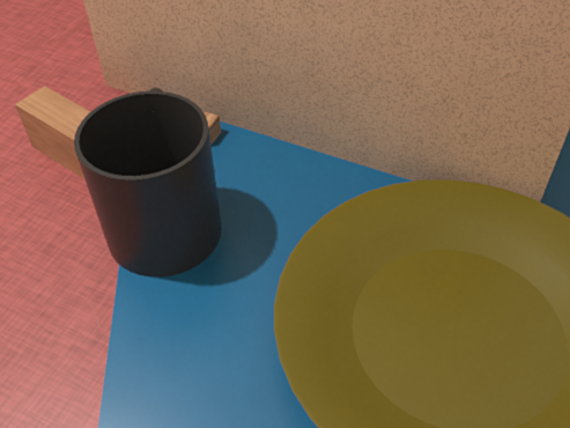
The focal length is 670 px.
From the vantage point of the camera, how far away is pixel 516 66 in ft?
1.343

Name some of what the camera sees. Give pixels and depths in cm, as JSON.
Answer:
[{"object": "mug", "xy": [158, 205], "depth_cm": 40.4}, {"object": "plate", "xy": [467, 342], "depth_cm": 41.3}]

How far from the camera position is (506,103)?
430 millimetres

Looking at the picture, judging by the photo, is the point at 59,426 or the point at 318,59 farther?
the point at 318,59

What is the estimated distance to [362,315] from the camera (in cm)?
42.8

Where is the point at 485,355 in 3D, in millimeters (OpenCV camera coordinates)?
(122, 87, 407)

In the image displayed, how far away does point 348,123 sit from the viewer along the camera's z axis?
1.647 ft

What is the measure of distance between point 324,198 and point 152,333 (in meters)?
0.164

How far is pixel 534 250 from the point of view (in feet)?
1.486

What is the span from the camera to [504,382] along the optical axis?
1.297 ft

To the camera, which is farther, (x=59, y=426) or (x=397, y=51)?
(x=397, y=51)

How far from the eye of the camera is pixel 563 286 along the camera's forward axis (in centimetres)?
43.5

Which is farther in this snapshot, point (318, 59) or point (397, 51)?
point (318, 59)

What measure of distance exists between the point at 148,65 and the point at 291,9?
15.8cm

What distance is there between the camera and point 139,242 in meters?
0.428

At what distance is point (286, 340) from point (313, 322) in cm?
2.7

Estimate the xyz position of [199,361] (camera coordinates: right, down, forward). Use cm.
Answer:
(-5.3, 9.2, 41.2)

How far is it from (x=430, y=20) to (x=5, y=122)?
0.368 m
